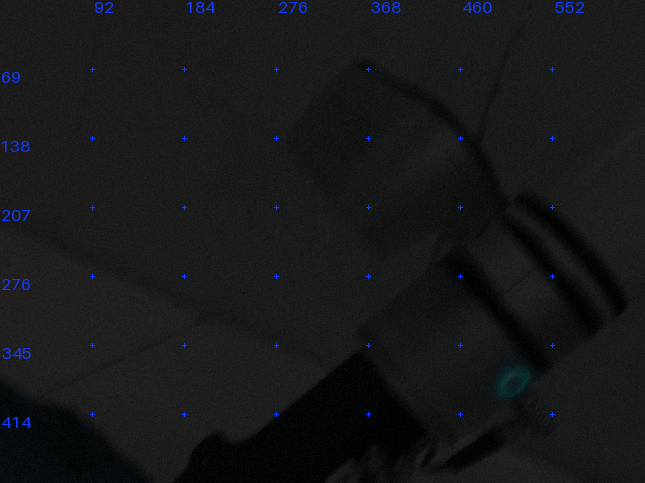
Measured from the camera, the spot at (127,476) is 49.5 centimeters away.
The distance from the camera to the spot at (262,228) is 80.7 centimeters.
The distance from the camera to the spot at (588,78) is 68.9 centimeters.
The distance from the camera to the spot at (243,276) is 82.1 centimeters.
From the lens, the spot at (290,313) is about 80.9 centimeters away.
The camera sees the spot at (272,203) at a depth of 79.9 centimeters.
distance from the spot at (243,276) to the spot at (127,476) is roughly 34.5 centimeters
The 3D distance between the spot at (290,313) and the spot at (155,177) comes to 19.3 centimeters.
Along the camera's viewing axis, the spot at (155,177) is 83.8 centimeters out.
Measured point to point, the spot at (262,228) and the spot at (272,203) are 2.7 centimeters apart.
